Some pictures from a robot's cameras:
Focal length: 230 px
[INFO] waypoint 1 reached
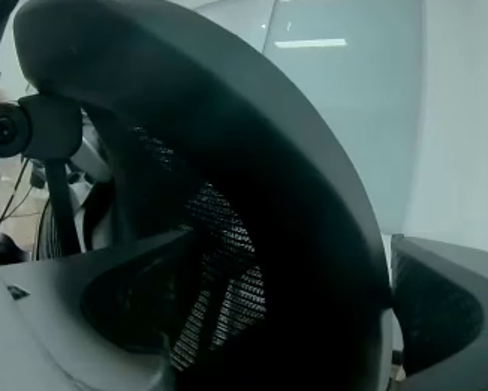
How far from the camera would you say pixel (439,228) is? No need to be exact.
879 mm
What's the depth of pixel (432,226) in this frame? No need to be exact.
902 mm
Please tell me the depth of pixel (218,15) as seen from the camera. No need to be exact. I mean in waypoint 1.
1661 mm
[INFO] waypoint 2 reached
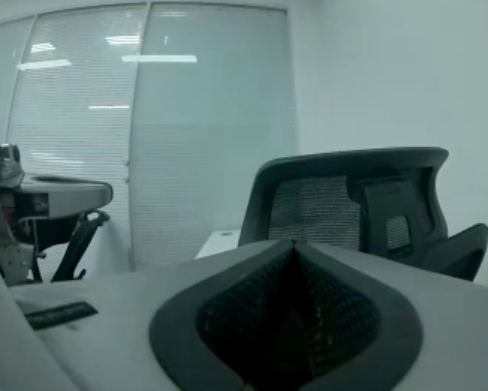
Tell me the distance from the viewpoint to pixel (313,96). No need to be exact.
1411 mm
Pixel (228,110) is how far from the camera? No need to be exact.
1416 mm
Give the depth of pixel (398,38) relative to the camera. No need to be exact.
636 mm
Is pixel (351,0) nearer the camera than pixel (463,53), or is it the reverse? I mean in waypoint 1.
pixel (463,53)
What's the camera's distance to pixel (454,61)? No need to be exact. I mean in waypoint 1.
683 mm
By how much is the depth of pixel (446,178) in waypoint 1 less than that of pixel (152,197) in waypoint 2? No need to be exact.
632 mm
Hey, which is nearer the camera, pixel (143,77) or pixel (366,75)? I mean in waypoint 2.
pixel (366,75)
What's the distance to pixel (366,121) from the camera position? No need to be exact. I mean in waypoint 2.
1015 mm
